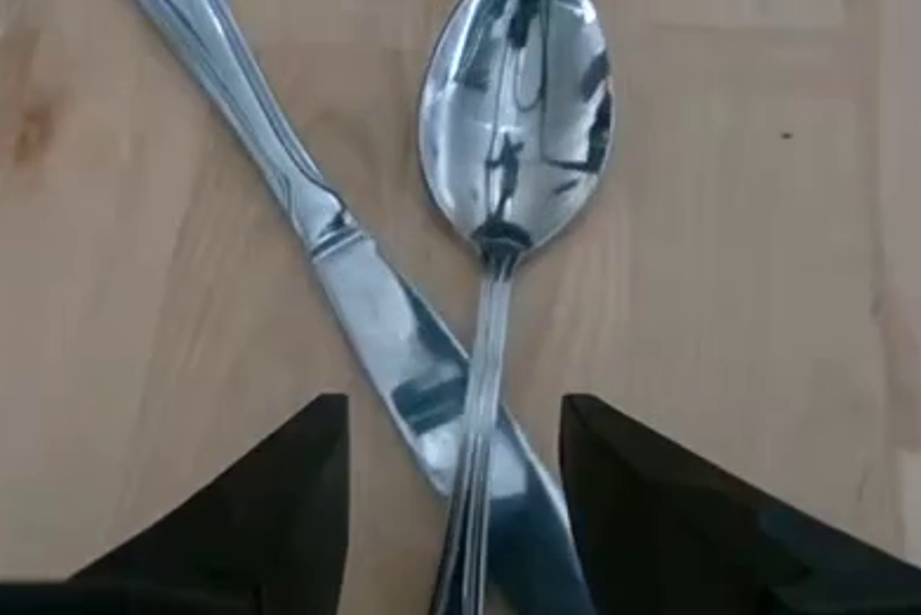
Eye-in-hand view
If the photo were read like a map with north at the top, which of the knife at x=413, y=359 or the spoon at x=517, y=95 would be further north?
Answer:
the spoon
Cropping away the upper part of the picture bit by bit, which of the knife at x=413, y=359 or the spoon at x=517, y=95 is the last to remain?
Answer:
the knife
